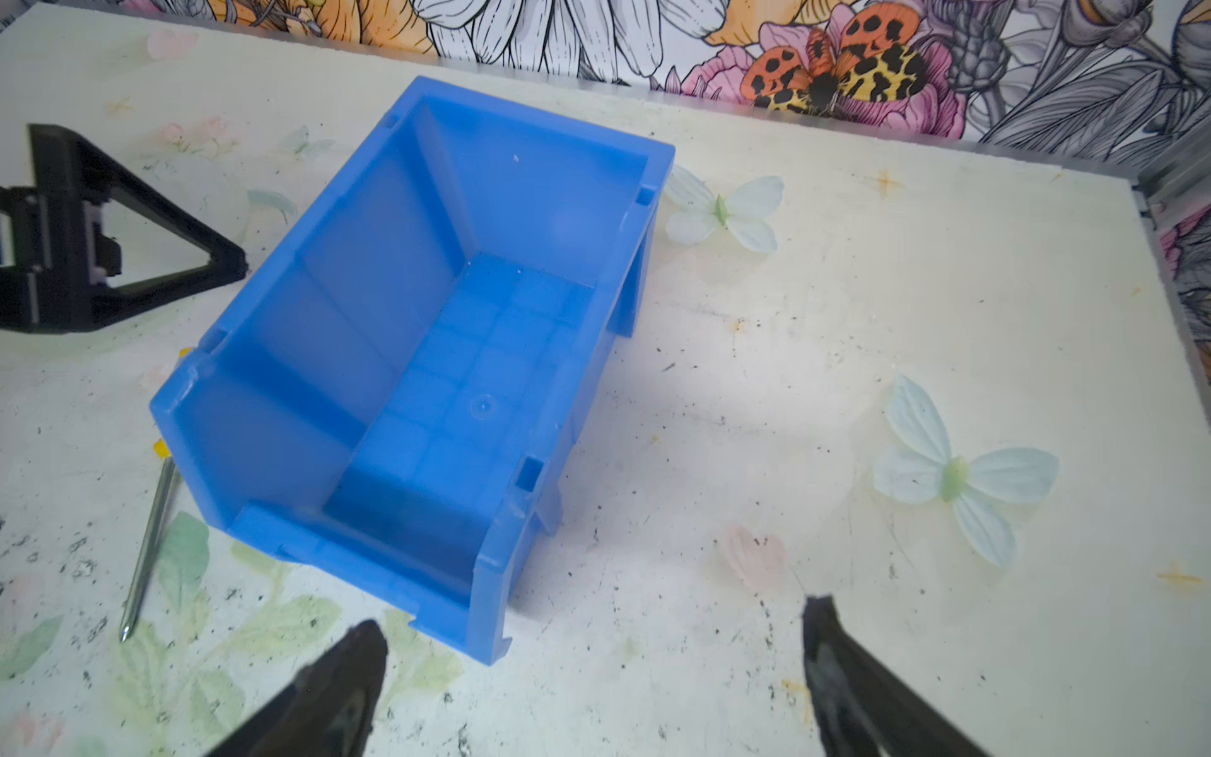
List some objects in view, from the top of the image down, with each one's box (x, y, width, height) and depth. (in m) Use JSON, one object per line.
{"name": "blue plastic bin", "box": [151, 78, 523, 586], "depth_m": 0.282}
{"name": "screwdriver", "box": [120, 348, 72, 294], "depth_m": 0.246}

